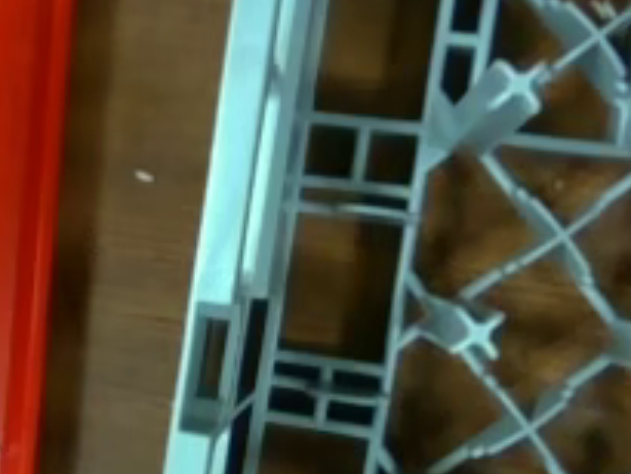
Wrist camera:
depth of point column 124, row 140
Tell me briefly.
Answer:
Around 32.0 centimeters.
What distance separates point column 490, row 216 from the camera? Tell me briefly.
Answer:
I'd estimate 30.7 centimeters.
what depth is point column 321, row 66 at
Tell me briefly.
Answer:
Depth: 31.2 centimeters.
Please compute the straight-line distance between point column 321, row 66 and point column 124, row 140. Tell me briefly.
Answer:
Roughly 6.5 centimeters.
